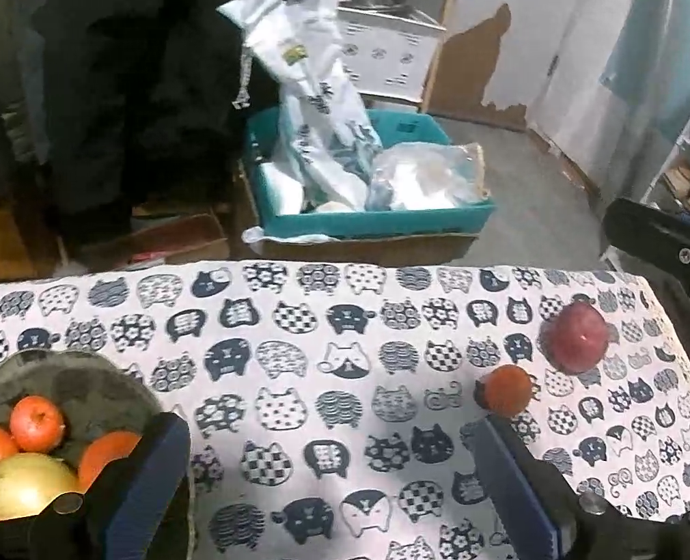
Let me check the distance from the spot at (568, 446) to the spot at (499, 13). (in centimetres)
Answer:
About 165.0 centimeters
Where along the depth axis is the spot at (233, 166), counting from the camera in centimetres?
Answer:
About 63.9 centimeters
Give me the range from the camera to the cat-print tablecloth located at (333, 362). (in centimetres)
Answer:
About 35.8 centimeters
